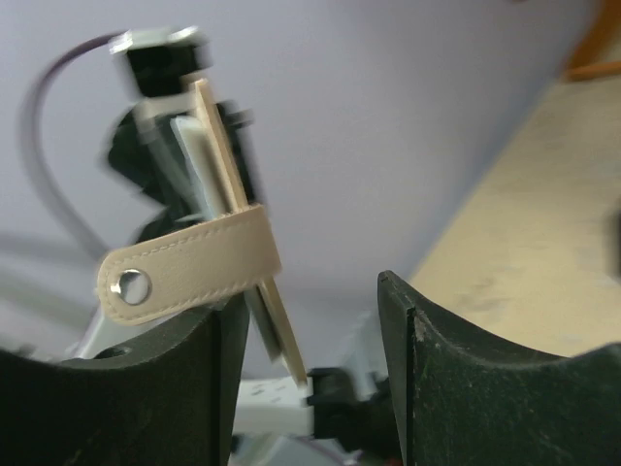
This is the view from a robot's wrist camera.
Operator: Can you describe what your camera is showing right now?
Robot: Two dark gripper fingers reach up from the bottom edge, and a beige strap with stitched edges and a metal snap is near the left one. Behind the strap are blurry black and white parts and a curved cable. The background is a plain greyish surface beside a tan one, all out of focus.
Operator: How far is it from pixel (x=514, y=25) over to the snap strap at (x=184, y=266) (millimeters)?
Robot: 710mm.
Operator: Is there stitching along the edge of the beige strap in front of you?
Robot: Yes, a line of stitching runs along its edge.
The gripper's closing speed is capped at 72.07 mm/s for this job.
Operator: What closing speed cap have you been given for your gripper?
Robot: My gripper's closing speed is capped at 72.07 mm/s.
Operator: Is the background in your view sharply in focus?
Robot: No, it's blurry.
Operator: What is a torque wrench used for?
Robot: A torque wrench is used to tighten a bolt or nut to a specific torque.
